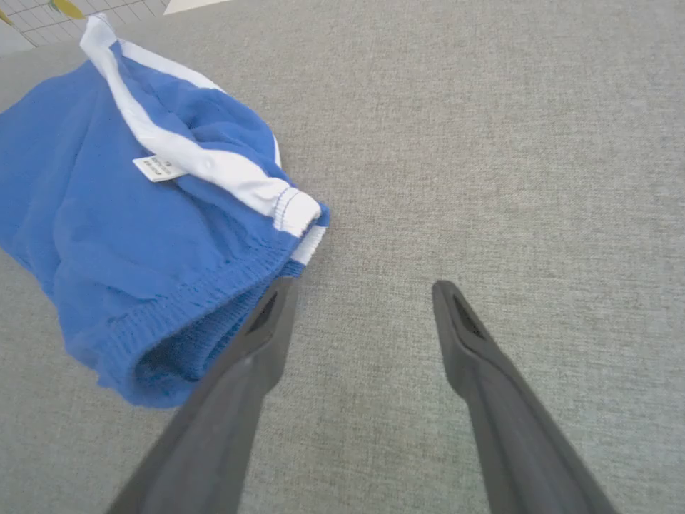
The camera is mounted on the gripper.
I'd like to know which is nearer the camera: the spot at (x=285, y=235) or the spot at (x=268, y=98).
the spot at (x=285, y=235)

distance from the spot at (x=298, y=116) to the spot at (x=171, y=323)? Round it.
around 15 centimetres

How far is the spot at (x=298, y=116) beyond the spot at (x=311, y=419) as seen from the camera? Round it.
around 6 centimetres

